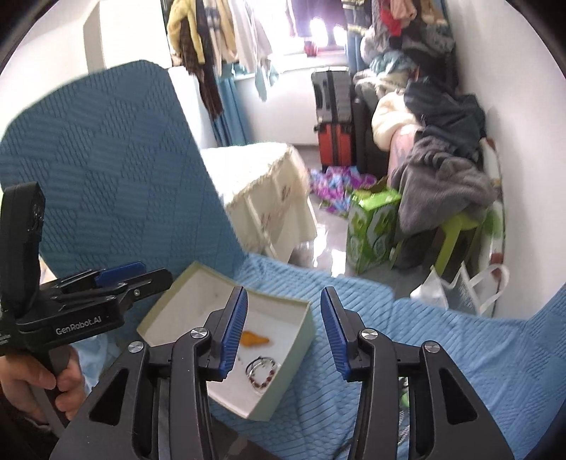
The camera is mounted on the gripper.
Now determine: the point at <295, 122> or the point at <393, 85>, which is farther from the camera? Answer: The point at <295, 122>
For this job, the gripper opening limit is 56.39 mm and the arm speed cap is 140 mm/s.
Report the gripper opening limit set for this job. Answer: The gripper opening limit is 56.39 mm.
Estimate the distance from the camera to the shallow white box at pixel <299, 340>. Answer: 26.5 centimeters
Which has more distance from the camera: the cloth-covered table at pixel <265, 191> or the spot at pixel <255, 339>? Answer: The cloth-covered table
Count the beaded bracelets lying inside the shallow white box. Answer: One bracelet
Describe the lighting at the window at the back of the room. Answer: Bright, washed-out daylight
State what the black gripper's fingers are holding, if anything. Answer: The gripper does not appear to be holding anything.
